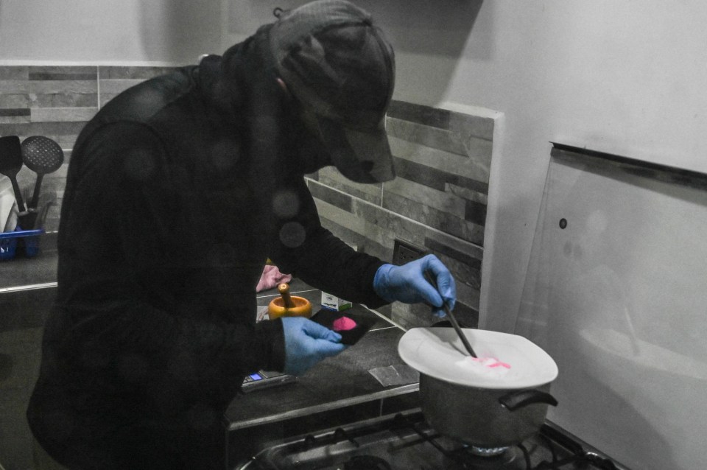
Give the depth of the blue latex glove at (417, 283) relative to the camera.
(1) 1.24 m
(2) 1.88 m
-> (2) 1.88 m
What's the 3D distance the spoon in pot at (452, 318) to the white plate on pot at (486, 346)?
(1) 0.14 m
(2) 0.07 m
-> (2) 0.07 m
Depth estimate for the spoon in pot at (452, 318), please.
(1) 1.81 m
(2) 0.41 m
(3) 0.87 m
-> (1) 1.81 m
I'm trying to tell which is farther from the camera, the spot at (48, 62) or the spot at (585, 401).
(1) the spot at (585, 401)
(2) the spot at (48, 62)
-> (1) the spot at (585, 401)
